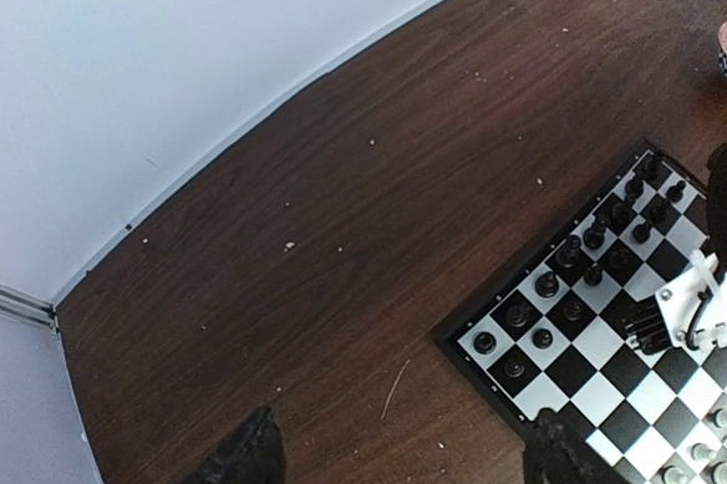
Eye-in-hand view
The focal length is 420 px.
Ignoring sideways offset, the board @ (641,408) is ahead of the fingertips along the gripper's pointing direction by 117 mm.
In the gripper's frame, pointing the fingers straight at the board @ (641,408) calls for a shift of 184 mm to the right and 157 mm down.
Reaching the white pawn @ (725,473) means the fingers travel 249 mm to the right, 183 mm down and 51 mm forward.
